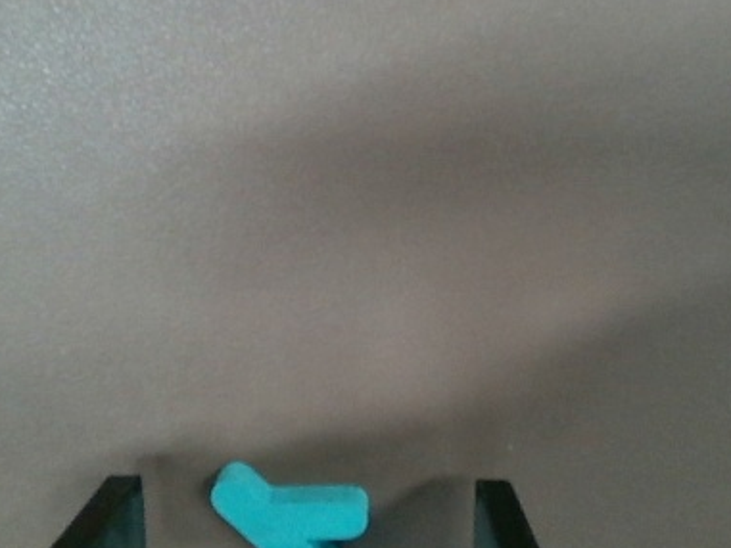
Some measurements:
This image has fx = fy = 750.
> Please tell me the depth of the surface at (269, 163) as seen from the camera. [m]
The surface at (269, 163) sits about 0.147 m away.
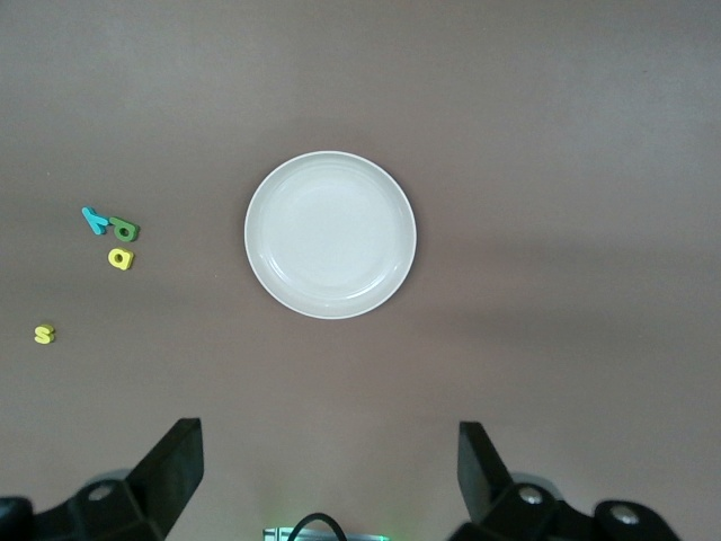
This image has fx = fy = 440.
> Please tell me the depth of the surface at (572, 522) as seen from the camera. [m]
The surface at (572, 522) sits about 0.101 m away.
